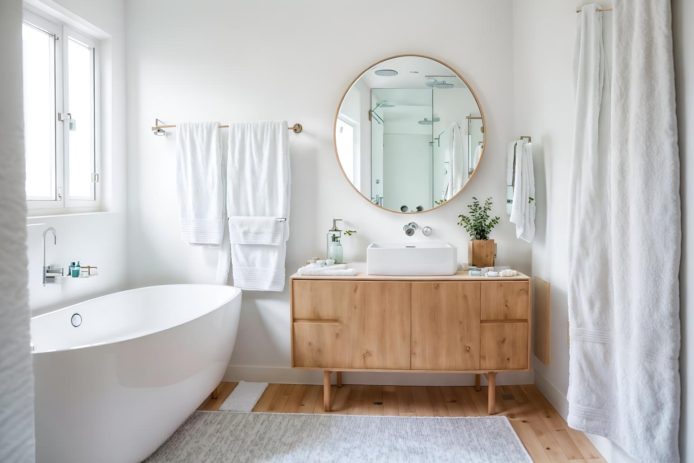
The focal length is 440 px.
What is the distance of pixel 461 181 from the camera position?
2.70m

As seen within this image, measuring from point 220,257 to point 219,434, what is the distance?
1.06 meters

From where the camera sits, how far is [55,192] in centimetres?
251

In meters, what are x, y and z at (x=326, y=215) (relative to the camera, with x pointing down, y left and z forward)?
(-0.10, 0.13, 2.80)

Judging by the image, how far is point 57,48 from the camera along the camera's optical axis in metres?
2.52

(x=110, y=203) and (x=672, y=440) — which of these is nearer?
(x=672, y=440)

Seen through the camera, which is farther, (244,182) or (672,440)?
(244,182)

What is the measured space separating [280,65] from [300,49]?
0.16m

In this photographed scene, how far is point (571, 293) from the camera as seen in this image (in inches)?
73.2

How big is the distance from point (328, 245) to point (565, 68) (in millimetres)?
1586

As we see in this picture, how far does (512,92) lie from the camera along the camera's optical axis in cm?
271

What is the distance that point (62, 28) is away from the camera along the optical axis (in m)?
2.55

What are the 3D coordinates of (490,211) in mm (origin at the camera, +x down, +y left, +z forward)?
(-125, -895, 2740)

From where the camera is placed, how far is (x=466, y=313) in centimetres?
231

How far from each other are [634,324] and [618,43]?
1.03 m

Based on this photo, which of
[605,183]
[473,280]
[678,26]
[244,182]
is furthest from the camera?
[244,182]

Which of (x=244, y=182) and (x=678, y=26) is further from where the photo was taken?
(x=244, y=182)

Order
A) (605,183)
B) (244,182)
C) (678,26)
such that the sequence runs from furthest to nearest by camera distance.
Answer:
(244,182) → (605,183) → (678,26)

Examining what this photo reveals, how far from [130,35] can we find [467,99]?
2233 mm

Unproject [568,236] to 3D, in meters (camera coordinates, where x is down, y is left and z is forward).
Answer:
(0.02, -0.95, 1.88)

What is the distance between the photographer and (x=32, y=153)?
2.37m

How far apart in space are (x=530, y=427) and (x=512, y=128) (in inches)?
66.9

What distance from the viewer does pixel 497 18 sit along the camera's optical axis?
106 inches
